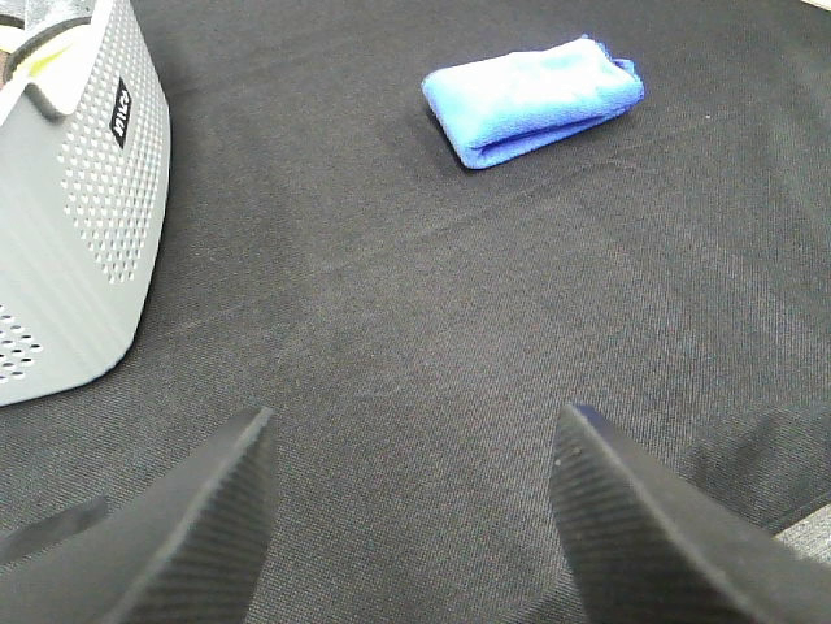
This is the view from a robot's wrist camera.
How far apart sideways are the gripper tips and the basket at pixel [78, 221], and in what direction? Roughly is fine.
191 millimetres to the left.
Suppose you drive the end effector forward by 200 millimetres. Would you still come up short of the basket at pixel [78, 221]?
Yes.
